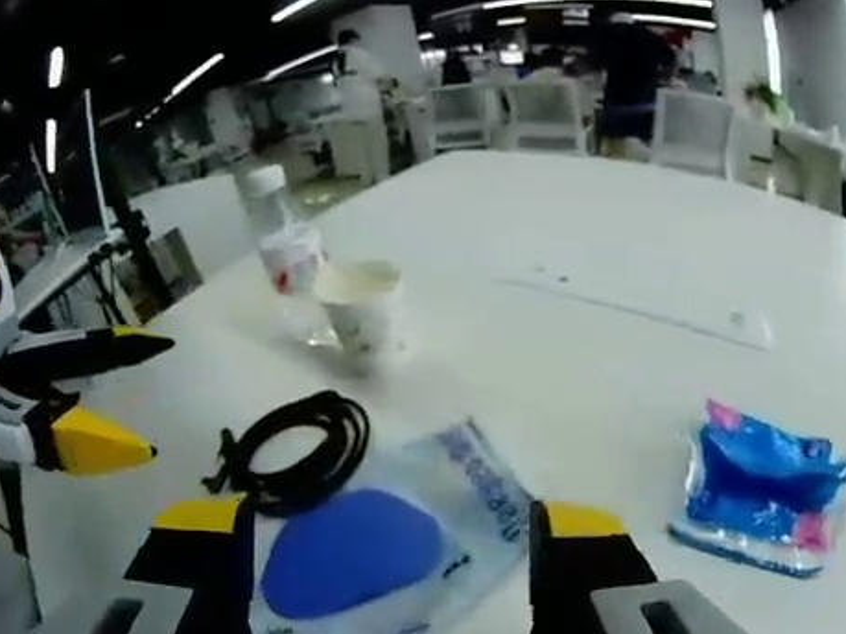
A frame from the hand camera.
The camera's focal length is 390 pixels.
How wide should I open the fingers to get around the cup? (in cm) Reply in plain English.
About 6 cm across.

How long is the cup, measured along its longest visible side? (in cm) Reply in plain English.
About 9 cm, I think.

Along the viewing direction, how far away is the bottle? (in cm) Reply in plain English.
About 32 cm.

